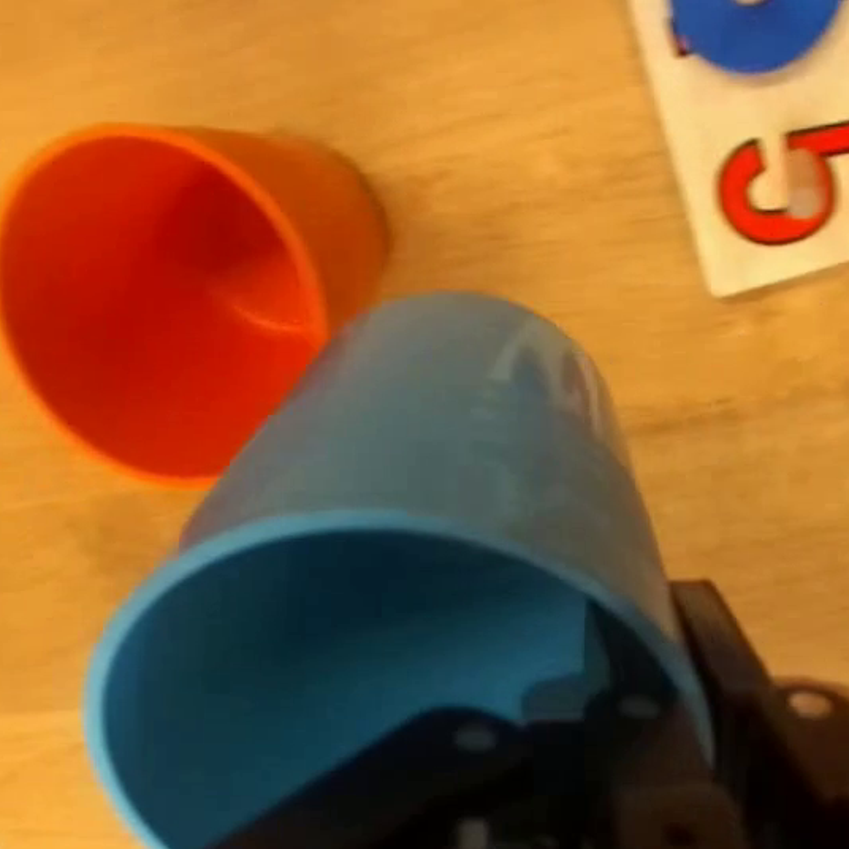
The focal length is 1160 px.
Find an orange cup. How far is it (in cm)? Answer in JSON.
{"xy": [186, 238], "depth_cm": 31.5}
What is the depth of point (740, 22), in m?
0.26
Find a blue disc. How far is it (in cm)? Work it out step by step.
Pixel: (750, 40)
Opposite edges: (672, 16), (833, 16)
Apparent size = 833 - 672 = 161 px
Real size ≈ 3.5 cm
Depth = focal length × real size / apparent size = 1160 × 3.5 / 161 = 25.2 cm
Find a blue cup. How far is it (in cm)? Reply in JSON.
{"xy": [439, 502], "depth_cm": 12.3}
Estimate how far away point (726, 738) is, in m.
0.14
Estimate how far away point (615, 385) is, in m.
0.32
